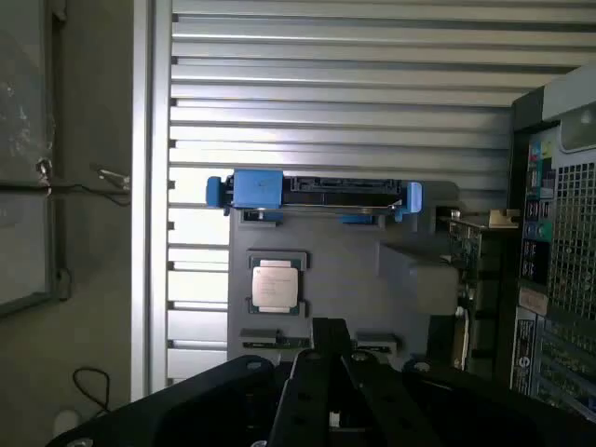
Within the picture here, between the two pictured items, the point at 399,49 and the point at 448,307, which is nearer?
the point at 448,307

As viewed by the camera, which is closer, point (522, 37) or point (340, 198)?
point (340, 198)

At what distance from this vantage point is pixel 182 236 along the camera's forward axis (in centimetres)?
36.3

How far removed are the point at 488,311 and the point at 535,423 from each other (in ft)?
1.02

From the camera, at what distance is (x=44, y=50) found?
3.546ft

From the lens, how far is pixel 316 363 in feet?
0.35

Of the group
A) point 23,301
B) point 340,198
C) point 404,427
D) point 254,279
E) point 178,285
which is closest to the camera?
point 404,427

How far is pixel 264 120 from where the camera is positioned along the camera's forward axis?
35.5 cm

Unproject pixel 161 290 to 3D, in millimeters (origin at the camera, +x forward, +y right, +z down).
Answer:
(365, -136, 62)

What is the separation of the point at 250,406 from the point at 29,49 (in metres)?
1.34

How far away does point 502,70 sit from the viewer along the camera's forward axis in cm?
34.5

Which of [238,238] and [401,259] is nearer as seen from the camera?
[401,259]

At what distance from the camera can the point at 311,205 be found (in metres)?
0.20

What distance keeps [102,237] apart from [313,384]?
128.5cm

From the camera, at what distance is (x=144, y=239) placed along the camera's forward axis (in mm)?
363

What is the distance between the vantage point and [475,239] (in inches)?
10.66

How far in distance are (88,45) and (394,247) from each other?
4.176 feet

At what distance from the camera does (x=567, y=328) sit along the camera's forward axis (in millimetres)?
298

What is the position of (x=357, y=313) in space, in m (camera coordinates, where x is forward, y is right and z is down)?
(0.352, 0.058, 0.082)

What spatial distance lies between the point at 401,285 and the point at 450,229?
9.6cm

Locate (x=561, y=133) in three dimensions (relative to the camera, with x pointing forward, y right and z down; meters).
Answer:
(0.289, 0.210, -0.075)

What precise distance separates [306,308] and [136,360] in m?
0.18

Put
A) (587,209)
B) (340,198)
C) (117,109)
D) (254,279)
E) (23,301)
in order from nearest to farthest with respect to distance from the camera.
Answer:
(340,198) < (587,209) < (254,279) < (23,301) < (117,109)
